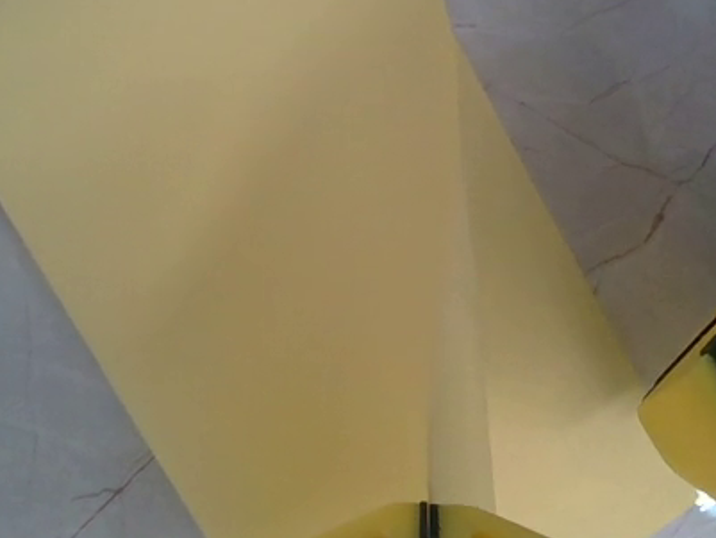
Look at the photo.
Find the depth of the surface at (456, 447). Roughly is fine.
14 cm
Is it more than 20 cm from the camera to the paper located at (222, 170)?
no
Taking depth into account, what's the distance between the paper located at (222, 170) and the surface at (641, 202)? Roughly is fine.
9 cm
